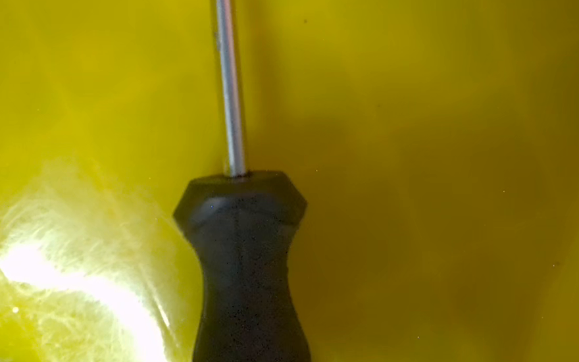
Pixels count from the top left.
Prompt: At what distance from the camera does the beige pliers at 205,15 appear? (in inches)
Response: Beige pliers not visible.

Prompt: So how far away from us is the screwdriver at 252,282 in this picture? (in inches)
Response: 3.5 inches.

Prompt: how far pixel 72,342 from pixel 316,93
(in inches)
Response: 3.5 inches.

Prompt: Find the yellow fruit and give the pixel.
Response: No yellow fruit in this image.

